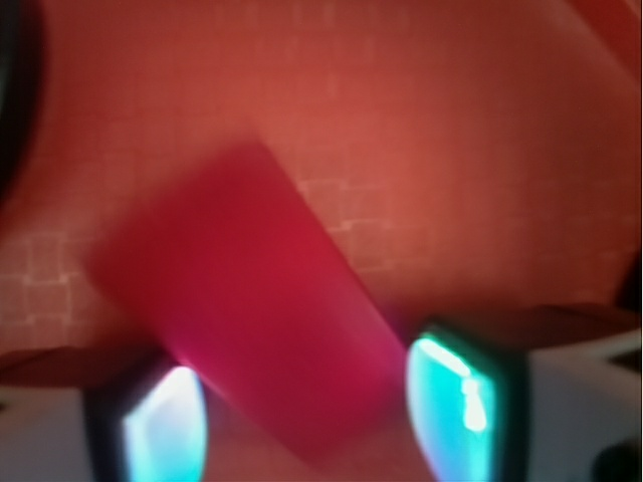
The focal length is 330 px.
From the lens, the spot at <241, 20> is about 0.070 meters away.
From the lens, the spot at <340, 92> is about 0.071 meters away.
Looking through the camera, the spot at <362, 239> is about 0.071 meters away.
